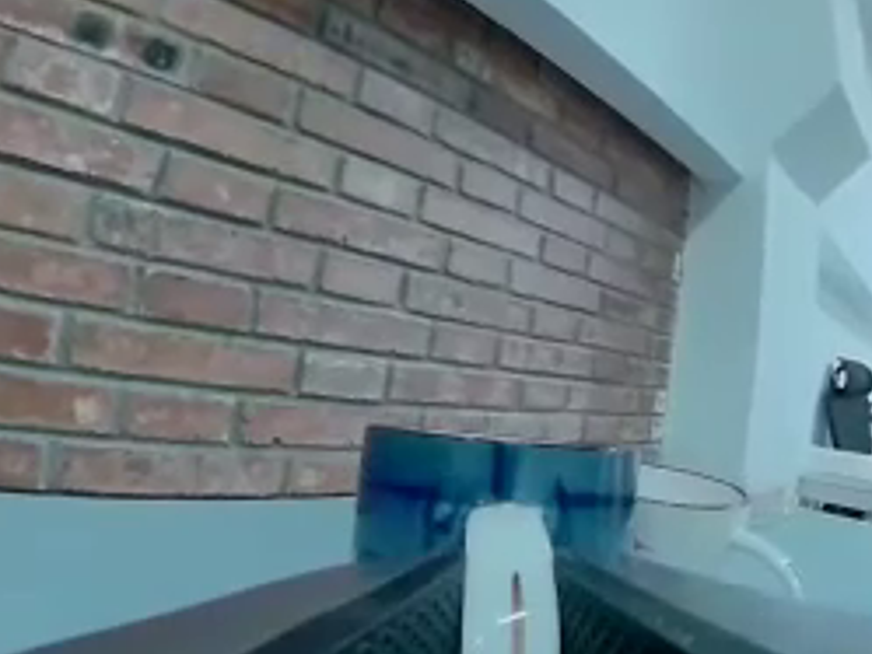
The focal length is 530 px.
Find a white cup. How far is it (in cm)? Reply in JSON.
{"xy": [509, 606], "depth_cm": 9.6}
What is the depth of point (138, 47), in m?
0.424
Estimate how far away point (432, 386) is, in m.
0.682
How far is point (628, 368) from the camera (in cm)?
99.7
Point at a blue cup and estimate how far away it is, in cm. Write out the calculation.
Position in the image: (418, 480)
Opposite edges: (357, 493), (633, 513)
Apparent span = √((633 − 357)² + (513 − 493)²) = 277 px
True span ≈ 6.7 cm
Depth = focal length × true span ÷ apparent span = 530 × 6.7 ÷ 277 = 12.8 cm
